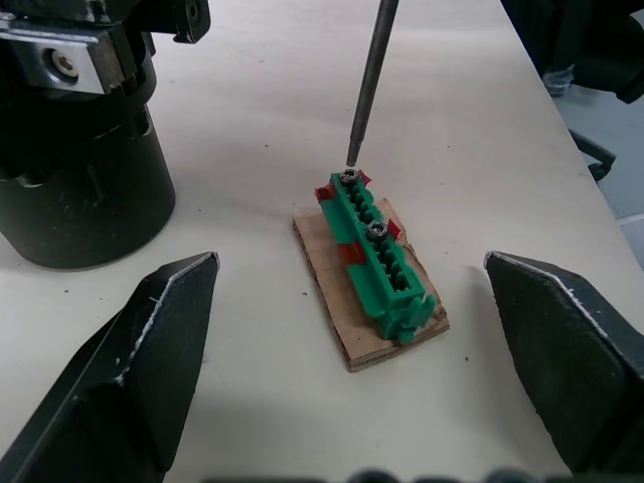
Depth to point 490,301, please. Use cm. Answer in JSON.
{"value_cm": 10.2}
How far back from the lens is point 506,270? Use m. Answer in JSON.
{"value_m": 0.090}
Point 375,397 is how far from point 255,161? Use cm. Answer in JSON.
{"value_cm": 8.9}
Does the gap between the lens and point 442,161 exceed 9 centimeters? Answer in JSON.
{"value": true}
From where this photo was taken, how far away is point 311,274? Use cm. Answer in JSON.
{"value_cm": 10.8}
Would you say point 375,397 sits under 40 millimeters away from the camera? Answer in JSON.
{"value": false}
